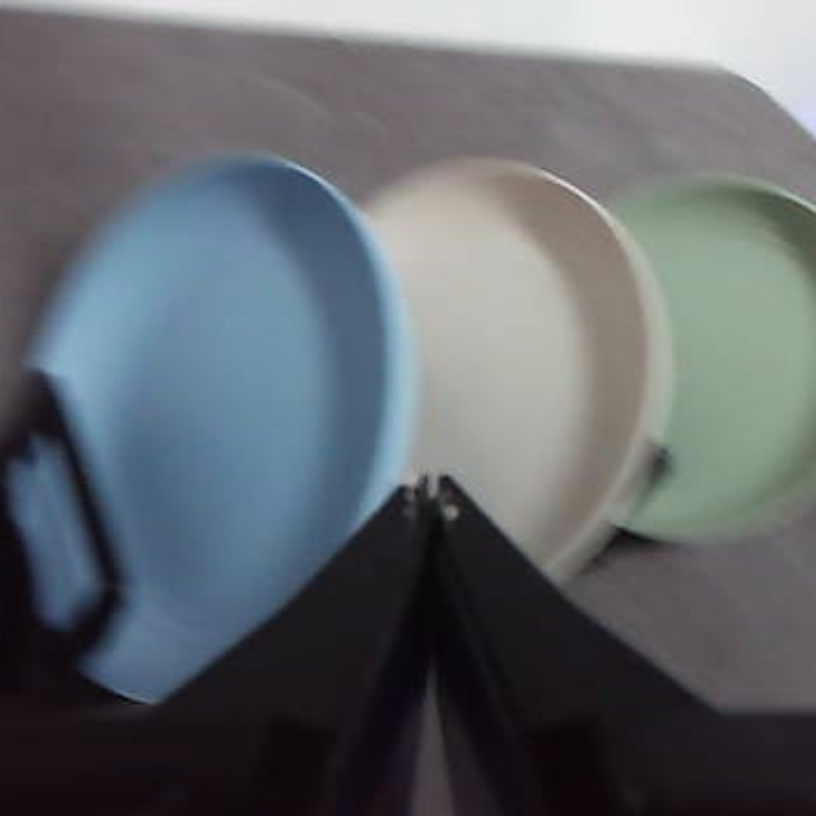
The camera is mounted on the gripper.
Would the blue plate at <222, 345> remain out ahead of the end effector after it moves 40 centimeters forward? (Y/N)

N

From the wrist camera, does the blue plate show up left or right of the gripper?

left

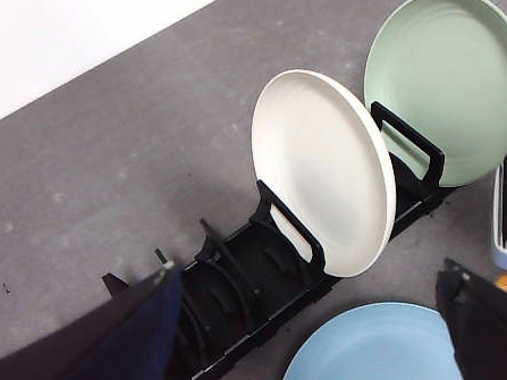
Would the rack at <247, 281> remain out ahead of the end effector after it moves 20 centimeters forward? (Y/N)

Y

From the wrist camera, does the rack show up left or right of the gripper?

left

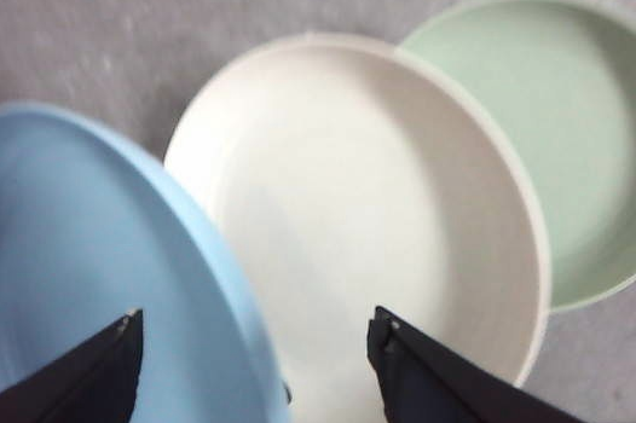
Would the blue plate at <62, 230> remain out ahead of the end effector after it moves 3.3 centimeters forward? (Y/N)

Y

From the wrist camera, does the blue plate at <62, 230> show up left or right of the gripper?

left

